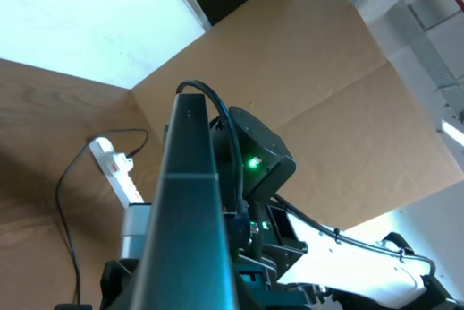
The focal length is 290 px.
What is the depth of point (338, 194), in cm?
94.1
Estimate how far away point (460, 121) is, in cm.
305.8
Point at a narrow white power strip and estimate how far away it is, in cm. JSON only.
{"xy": [116, 165], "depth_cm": 66.0}
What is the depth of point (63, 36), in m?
0.63
